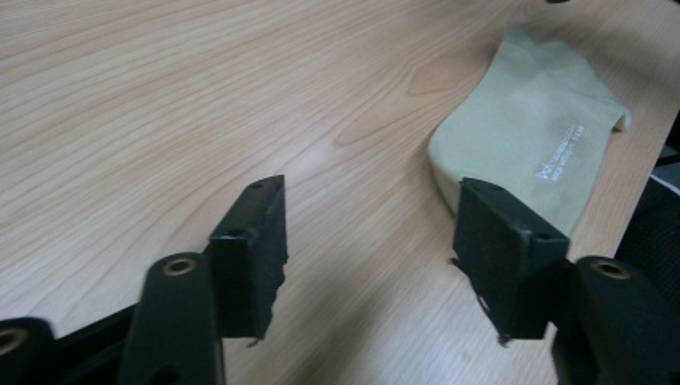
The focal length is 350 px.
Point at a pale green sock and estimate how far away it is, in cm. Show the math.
Position in the image: (520, 140)
Endpoints: (464, 102), (596, 175)
Apparent size = sqrt((596 - 464)**2 + (175 - 102)**2) = 151 px
Actual size ~ 7.5 cm
Distance = focal length * actual size / apparent size = 350 * 7.5 / 151 = 17.4 cm
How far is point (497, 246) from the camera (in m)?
0.079
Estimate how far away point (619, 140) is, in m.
0.209
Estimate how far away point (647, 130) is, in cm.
22.1
